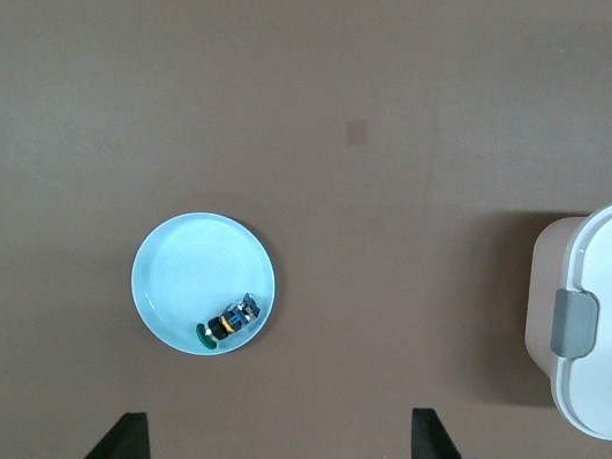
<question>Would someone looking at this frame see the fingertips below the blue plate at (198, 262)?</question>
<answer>Yes.</answer>
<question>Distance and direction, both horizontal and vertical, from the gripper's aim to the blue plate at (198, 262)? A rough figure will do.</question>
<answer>Left: 5 in, up: 0 in.</answer>
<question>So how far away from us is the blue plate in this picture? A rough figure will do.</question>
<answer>23 in.</answer>
